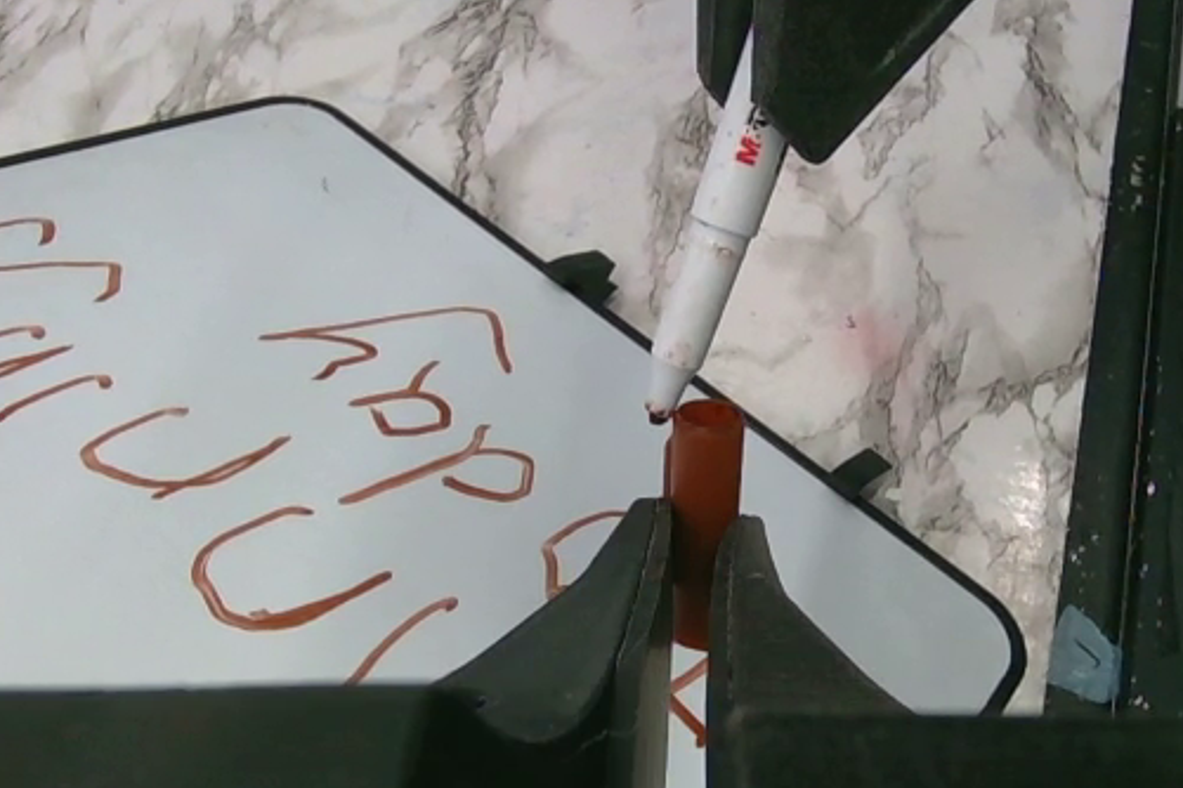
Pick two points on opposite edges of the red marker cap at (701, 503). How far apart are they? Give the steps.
Physical size ≈ 3.9 cm
Edges: (692, 647), (708, 400)
Size in the image = √((708 - 692)² + (647 - 400)²) = 248 px
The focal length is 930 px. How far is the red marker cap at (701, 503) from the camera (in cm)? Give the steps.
Depth = focal length × physical size / size in the image = 930 × 3.9 / 248 = 14.6 cm
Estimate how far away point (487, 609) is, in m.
0.279
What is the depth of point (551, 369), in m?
0.358
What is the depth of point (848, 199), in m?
0.446
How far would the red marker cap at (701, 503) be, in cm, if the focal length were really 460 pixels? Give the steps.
Depth = focal length × physical size / size in the image = 460 × 3.9 / 248 = 7.2 cm
